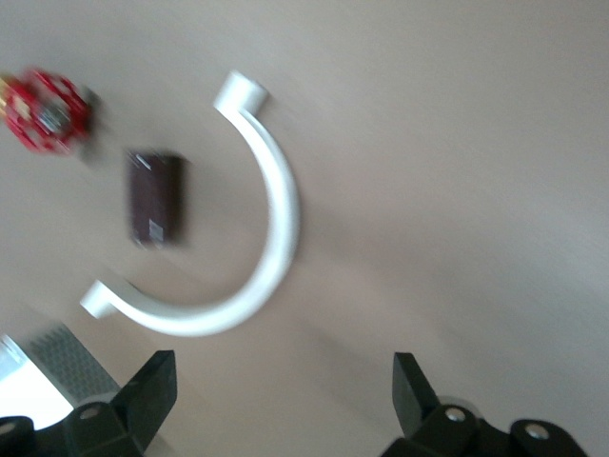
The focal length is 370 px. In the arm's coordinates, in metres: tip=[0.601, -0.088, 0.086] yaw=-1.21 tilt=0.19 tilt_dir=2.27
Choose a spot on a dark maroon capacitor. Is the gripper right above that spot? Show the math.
Dark maroon capacitor: at (155, 170)
Going straight down, the gripper lands at: (315, 304)
Gap right in the picture ≈ -0.098 m
Gap up in the picture ≈ 0.091 m
Picture right, in the arm's axes = (cos(yaw), sin(yaw)) = (cos(-1.21), sin(-1.21)) = (0.353, -0.936)
Picture up, in the arm's axes = (-sin(yaw), cos(yaw)) = (0.936, 0.353)
Move = gap right × picture right + gap up × picture up = -0.098 × (0.353, -0.936) + 0.091 × (0.936, 0.353) = (0.051, 0.124) m
Target = tip + move = (0.601, -0.088) + (0.051, 0.124) = (0.652, 0.036) m
Distance to move = √(0.051² + 0.124²) = 0.134 m
Lined up (within 0.02 m)? 0.134 ≥ 0.02, so no
